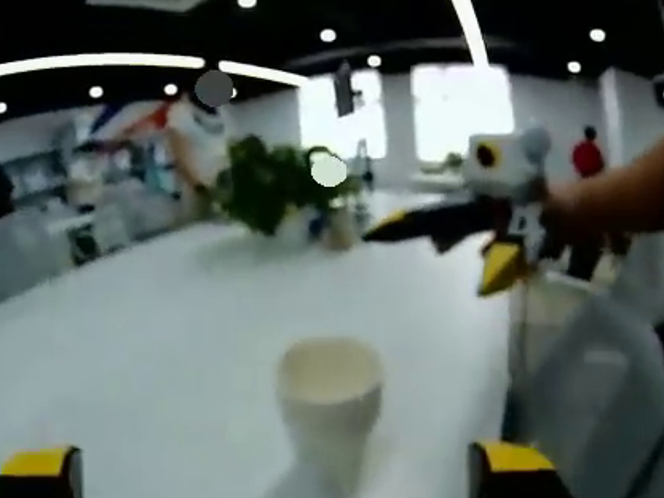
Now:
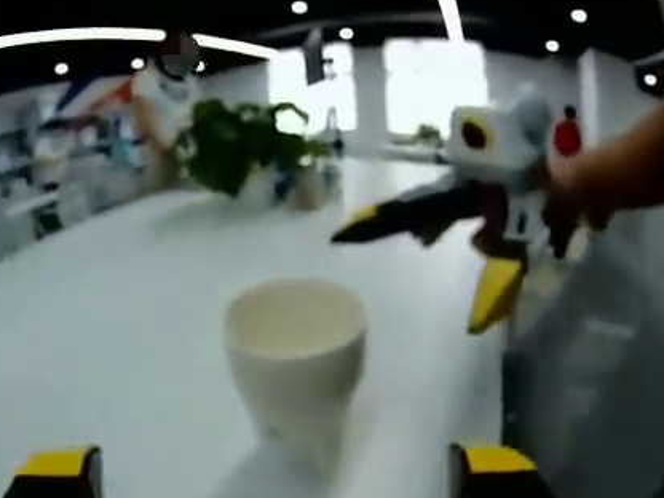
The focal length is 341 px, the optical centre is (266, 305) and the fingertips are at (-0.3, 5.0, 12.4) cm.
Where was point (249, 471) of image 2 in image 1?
[282, 492]
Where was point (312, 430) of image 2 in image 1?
[338, 456]
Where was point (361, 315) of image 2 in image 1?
[379, 367]
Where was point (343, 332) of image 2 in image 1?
[364, 383]
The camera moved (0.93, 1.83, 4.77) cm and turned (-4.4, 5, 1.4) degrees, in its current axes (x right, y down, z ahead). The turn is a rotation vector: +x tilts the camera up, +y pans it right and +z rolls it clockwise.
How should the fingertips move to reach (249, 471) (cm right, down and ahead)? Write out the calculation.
Same point in image 1: (282, 492)
Lens distortion: too large to triangulate
Depth ≈ 21.3 cm
Right of the camera ≈ -1.1 cm
Down from the camera ≈ 11.4 cm
Offset = (right, down, depth) - fingertips = (-1.1, 11.4, 21.3) - (-0.3, 5.0, 12.4) = (-0.8, 6.4, 8.9) cm
Between the fingers? no
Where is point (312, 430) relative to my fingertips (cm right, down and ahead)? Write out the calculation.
Same point in image 1: (338, 456)
Lens distortion: too large to triangulate
Depth ≈ 15.8 cm
Right of the camera ≈ 2.2 cm
Down from the camera ≈ 6.1 cm
Offset = (right, down, depth) - fingertips = (2.2, 6.1, 15.8) - (-0.3, 5.0, 12.4) = (2.5, 1.1, 3.4) cm
Between the fingers? no
